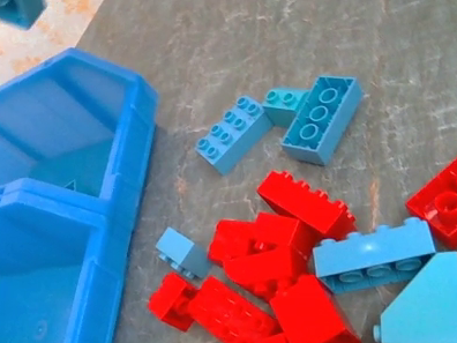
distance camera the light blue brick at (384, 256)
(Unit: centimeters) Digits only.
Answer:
24.5
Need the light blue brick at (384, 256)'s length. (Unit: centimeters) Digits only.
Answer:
6.3
